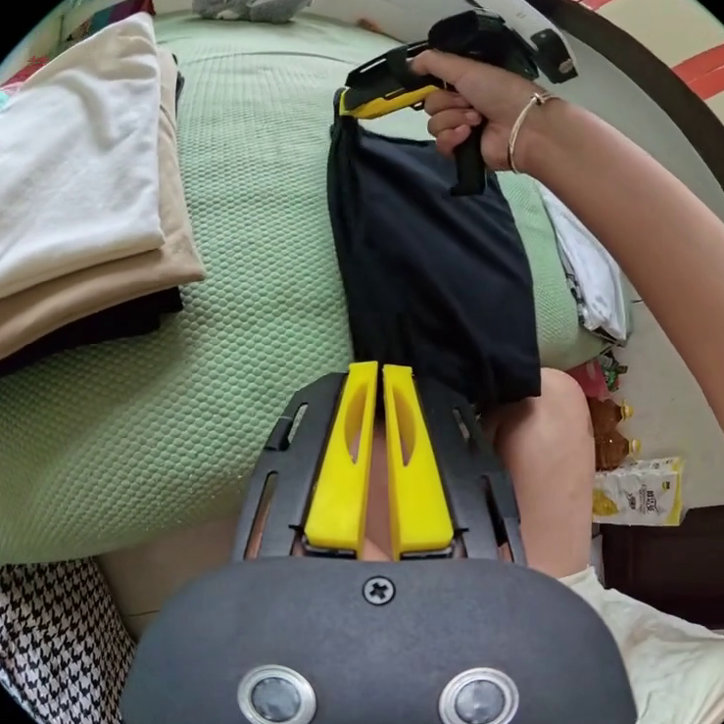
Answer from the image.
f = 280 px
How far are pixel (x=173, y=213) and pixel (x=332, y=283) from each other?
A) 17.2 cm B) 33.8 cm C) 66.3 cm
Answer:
A) 17.2 cm
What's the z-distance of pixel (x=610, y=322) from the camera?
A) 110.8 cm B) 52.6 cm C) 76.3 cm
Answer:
B) 52.6 cm
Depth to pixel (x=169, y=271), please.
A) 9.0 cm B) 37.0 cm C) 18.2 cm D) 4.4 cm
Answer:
C) 18.2 cm
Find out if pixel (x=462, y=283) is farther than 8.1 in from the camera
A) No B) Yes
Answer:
B) Yes
